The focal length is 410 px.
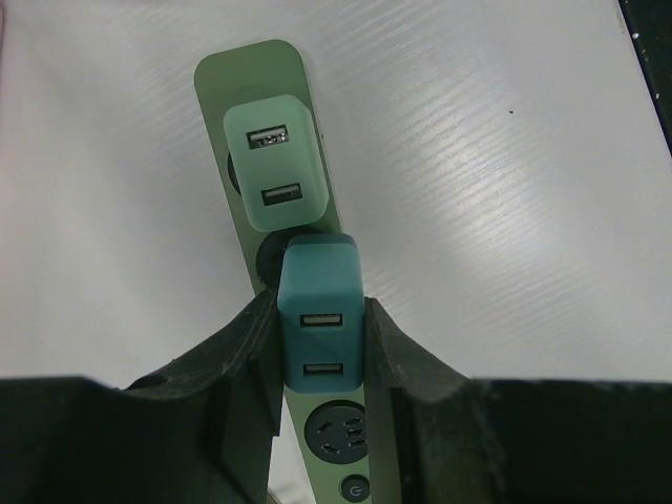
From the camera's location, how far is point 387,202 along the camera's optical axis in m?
0.207

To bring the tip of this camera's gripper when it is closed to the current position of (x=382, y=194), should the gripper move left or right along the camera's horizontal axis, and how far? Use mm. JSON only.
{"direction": "right", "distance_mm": 26}

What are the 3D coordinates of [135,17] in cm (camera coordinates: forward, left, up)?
(18.5, 9.3, 10.9)

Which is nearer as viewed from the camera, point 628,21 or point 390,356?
point 390,356

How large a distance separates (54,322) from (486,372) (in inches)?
9.43

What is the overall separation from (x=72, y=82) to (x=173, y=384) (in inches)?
7.42

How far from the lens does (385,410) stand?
0.221 ft

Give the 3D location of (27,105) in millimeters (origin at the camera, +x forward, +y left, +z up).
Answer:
(194, 150, 72)

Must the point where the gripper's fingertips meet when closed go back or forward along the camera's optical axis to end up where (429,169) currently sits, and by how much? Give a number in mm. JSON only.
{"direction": "forward", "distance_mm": 53}

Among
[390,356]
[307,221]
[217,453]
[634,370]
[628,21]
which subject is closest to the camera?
[217,453]

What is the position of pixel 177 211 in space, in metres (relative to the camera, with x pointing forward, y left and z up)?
(0.207, 0.082, 0.022)

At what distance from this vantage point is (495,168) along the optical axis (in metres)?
0.203

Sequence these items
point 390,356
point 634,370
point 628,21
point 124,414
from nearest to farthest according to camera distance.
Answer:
point 124,414 → point 390,356 → point 628,21 → point 634,370

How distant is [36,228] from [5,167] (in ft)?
0.105

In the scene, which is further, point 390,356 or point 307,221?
point 307,221

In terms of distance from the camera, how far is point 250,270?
187mm

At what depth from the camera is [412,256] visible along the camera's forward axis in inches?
8.43

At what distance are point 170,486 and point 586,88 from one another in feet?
0.747

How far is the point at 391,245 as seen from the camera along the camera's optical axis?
212mm

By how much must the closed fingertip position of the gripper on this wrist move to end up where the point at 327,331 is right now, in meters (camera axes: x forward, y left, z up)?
(-0.026, 0.000, -0.006)

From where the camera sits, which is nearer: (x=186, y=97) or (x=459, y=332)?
(x=186, y=97)

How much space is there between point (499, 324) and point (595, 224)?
72 millimetres

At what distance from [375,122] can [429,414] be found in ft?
0.572

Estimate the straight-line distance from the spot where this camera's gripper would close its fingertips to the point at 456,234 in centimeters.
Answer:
9.3

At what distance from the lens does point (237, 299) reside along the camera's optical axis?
0.720 ft

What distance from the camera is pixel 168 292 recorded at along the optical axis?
0.218m

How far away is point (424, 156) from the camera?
7.93 inches
